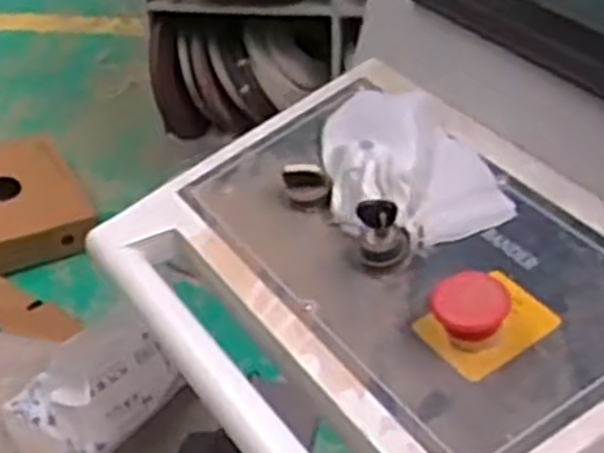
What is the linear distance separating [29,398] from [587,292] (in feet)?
1.71

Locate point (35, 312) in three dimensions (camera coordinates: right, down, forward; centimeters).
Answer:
(-50.9, 16.5, 169.8)

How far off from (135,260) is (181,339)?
7.7 cm

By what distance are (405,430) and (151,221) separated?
22.9cm

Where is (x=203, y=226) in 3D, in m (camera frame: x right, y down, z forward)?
(-0.066, 0.000, 0.610)

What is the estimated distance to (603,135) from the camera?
1.843ft

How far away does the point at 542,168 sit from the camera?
0.59 m

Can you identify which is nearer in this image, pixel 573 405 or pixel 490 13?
pixel 573 405

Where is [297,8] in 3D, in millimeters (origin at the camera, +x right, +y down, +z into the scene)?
(-19, -506, 2202)

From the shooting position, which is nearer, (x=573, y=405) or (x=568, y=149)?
(x=573, y=405)

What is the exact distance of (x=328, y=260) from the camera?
0.57 m

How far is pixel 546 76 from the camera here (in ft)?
1.91

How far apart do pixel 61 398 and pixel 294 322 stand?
35.9cm

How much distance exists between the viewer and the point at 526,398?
0.49 meters

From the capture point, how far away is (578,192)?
571mm

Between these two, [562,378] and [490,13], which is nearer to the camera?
[562,378]

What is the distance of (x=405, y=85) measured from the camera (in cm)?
65.9

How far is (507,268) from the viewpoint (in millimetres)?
547

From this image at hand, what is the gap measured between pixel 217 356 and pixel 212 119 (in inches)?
77.80

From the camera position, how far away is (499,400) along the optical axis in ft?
1.61

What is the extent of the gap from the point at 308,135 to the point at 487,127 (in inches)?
4.50
